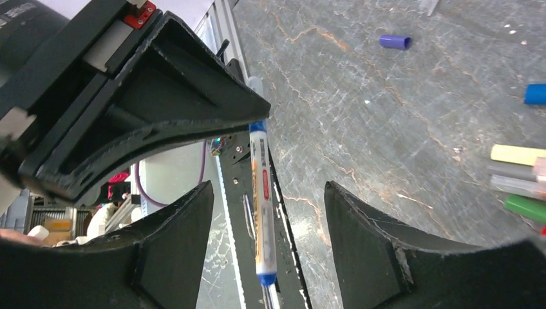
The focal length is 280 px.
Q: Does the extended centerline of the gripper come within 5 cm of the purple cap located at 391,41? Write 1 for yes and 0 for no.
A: 0
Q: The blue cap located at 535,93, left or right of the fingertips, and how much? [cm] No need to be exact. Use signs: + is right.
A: 19
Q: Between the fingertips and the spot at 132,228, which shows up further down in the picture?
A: the spot at 132,228
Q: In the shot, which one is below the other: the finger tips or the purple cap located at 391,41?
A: the finger tips
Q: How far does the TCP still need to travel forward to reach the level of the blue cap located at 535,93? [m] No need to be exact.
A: 0.08
